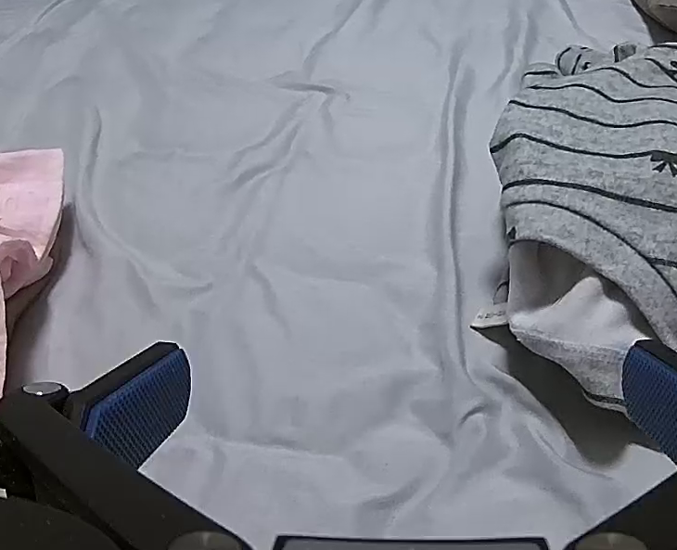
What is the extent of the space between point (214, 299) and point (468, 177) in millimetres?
187

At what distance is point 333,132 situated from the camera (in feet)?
1.663

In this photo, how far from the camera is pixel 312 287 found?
0.398 metres

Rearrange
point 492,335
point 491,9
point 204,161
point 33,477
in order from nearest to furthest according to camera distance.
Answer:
point 33,477 → point 492,335 → point 204,161 → point 491,9

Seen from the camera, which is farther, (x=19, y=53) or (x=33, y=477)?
(x=19, y=53)

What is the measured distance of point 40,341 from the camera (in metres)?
0.375

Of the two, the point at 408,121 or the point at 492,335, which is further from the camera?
the point at 408,121

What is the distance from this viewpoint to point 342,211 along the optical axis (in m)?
0.442

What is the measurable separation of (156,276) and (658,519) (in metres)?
0.373

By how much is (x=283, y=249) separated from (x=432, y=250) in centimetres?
9.1

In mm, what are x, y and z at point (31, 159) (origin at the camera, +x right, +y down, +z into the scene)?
(-206, -70, 425)

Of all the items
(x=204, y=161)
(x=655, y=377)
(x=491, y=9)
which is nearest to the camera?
(x=655, y=377)

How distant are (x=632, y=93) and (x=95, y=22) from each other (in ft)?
1.956

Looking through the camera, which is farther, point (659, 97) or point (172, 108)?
point (172, 108)

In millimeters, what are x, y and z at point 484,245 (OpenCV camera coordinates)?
(87, -17, 406)

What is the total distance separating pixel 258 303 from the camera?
39.2cm

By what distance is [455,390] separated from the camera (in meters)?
0.338

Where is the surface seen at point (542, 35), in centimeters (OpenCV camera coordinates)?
(19.3, -22.6, 60.9)

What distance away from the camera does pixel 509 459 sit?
30.7 centimetres

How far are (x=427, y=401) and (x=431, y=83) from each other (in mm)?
309

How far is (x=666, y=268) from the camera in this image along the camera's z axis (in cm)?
28.3

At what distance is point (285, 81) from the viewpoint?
57.0 cm

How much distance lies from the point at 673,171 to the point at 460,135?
0.216 metres
